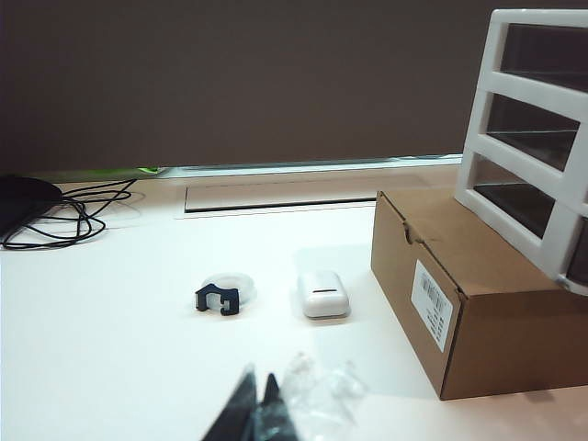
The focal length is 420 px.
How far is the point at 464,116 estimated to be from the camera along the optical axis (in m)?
0.711

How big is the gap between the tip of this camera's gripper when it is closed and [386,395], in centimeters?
23.6

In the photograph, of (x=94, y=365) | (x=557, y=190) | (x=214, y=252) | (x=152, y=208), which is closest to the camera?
(x=557, y=190)

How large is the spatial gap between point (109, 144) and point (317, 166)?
1.093ft

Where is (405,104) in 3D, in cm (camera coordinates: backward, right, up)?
(-68.1, 16.9, 19.1)

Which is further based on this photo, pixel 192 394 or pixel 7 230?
pixel 7 230

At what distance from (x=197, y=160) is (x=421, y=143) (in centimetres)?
37.8

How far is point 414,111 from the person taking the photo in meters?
0.690

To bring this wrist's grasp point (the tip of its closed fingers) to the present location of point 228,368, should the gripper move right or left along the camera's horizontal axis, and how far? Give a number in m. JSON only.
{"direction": "left", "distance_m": 0.048}

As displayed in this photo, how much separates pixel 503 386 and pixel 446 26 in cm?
53.2

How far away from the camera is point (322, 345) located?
347 mm

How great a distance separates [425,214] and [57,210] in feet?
1.586

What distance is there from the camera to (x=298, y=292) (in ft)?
1.346

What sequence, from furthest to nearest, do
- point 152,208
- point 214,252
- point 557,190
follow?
1. point 152,208
2. point 214,252
3. point 557,190

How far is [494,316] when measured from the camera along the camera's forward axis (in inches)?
10.72

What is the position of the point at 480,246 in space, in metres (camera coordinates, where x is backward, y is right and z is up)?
(-0.311, 0.132, -0.019)

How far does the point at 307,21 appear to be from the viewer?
0.595m

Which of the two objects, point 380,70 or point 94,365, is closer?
point 94,365

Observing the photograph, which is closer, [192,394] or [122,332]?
[192,394]

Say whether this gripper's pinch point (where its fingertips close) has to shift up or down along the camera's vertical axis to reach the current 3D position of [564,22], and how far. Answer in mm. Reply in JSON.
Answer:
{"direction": "up", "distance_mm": 161}

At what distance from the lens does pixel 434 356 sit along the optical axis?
0.998 ft

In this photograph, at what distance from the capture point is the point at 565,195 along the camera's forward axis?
0.259 m

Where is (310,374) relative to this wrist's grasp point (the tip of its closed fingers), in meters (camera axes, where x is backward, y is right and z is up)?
(-0.224, 0.016, -0.079)

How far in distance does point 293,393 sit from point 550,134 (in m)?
0.257

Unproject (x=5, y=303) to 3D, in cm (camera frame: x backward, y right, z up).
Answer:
(-39.1, -27.7, -7.7)

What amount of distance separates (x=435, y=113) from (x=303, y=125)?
0.731ft

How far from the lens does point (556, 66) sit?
0.277 meters
